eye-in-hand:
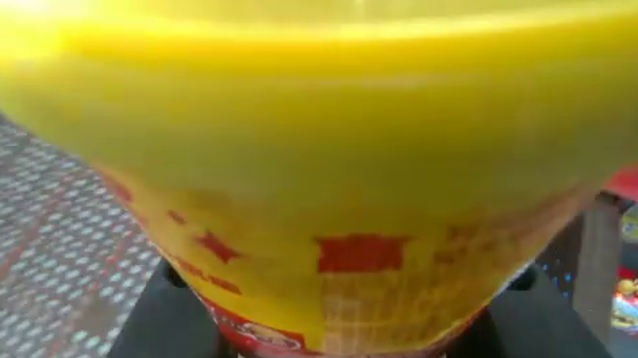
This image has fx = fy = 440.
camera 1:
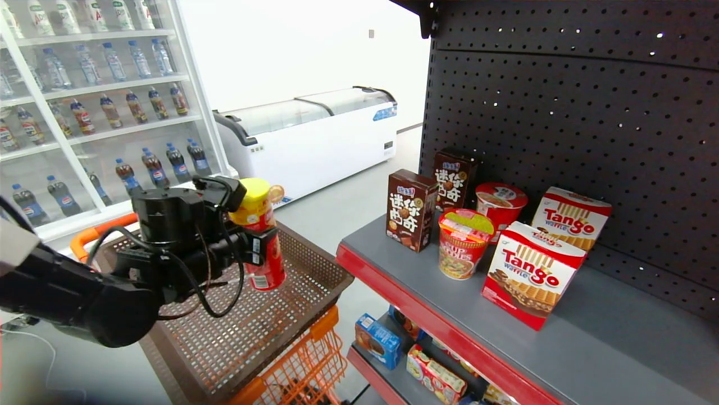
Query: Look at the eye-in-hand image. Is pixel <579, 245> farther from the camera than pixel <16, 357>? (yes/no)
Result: No.
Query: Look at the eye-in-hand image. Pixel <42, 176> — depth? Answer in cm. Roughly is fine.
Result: 35 centimeters.
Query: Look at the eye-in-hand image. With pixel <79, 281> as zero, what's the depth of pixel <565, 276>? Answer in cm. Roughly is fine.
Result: -7 centimeters.
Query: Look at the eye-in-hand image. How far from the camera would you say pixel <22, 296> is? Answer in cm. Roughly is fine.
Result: 30 centimeters.
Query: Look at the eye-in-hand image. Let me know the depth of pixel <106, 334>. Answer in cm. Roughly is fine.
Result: 29 centimeters.
